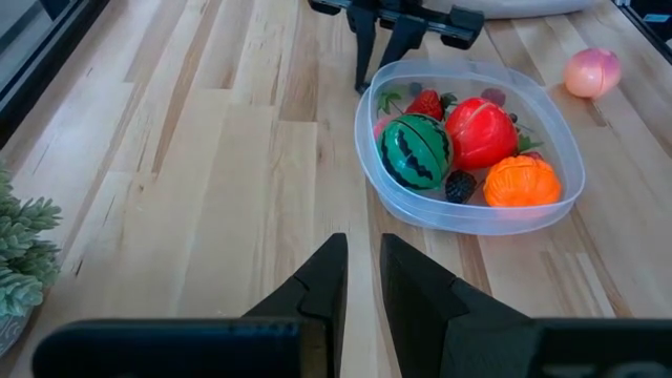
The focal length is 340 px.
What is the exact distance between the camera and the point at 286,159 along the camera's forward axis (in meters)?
0.31

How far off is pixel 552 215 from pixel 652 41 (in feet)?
1.29

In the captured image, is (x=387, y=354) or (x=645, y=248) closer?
(x=387, y=354)

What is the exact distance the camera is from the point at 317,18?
44.3 centimetres

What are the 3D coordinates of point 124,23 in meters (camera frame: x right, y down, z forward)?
(-0.262, -0.206, 0.411)

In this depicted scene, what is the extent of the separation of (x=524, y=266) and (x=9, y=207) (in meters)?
0.33

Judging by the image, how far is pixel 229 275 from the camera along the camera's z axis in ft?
0.80

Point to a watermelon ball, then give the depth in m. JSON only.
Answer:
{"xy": [416, 151], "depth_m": 0.238}

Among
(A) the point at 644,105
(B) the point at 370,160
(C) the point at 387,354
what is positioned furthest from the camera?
(A) the point at 644,105

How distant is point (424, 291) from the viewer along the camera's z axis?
0.07 m

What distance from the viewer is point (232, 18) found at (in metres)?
0.43

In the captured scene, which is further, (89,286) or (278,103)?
(278,103)

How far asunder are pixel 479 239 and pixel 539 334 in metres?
0.25

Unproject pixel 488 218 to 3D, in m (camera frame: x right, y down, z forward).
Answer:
(0.109, 0.020, 0.247)

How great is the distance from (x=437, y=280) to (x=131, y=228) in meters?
0.26

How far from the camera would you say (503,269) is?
25.8 centimetres

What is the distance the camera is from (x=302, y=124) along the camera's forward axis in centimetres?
33.2

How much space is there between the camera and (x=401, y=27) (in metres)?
0.30
